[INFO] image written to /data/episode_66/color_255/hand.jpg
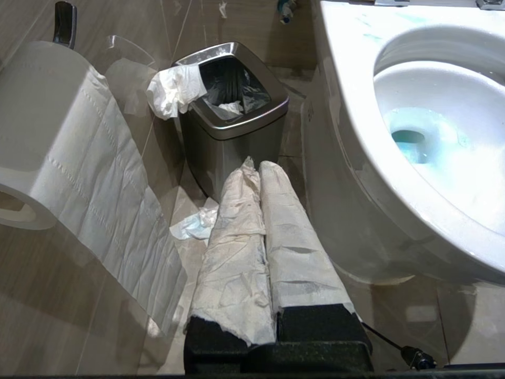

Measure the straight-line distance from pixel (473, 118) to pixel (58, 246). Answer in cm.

Roughly 69.1 centimetres.

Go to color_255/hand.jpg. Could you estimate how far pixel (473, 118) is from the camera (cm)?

Roughly 64.3 centimetres.

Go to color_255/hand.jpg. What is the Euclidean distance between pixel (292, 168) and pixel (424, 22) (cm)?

Roughly 45.4 centimetres.

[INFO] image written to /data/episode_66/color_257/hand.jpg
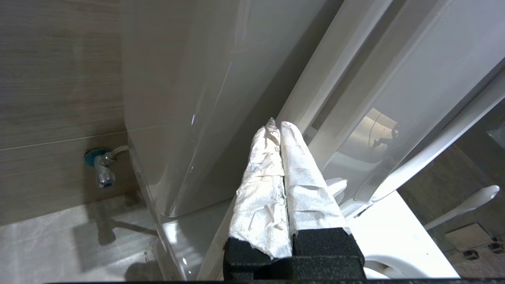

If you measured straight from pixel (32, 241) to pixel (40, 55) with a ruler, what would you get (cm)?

Roughly 46.7 centimetres.

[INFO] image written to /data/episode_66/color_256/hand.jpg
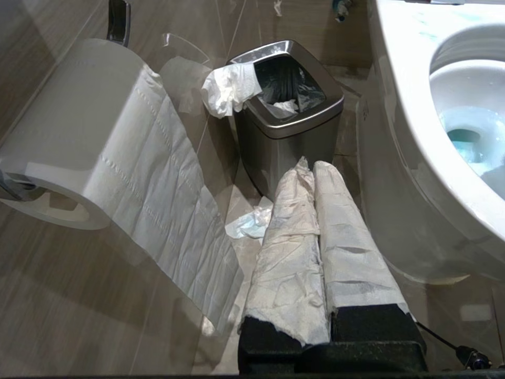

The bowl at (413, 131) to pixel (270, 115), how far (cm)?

Roughly 26.9 centimetres.

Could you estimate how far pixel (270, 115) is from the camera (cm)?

Roughly 62.4 centimetres.

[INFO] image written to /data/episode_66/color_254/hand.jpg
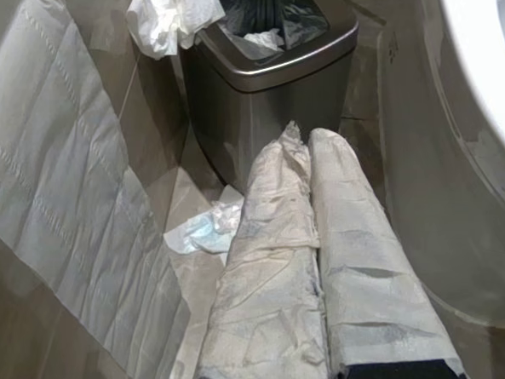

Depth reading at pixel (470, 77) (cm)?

Roughly 44.0 centimetres.

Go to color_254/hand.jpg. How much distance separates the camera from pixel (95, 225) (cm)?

Roughly 30.7 centimetres.

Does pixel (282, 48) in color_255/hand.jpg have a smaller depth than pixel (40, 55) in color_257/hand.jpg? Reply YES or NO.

NO.

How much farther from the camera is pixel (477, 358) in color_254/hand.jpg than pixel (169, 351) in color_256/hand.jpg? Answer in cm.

16.6 centimetres.

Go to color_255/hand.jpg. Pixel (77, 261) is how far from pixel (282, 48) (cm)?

Roughly 92.0 centimetres.

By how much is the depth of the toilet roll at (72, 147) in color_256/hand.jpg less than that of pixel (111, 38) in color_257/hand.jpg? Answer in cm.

17.5 centimetres.

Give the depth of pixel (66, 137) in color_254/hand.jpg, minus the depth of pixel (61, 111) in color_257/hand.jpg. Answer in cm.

-16.3 centimetres.

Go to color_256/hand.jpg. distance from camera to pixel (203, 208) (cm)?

Roughly 35.7 centimetres.

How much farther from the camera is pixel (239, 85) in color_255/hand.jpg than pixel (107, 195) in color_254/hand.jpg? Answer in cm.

43.8 centimetres.

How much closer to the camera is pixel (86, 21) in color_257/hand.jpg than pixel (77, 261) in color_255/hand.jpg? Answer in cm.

5.6 centimetres.

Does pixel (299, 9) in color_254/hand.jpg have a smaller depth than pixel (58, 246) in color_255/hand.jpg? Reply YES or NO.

NO.

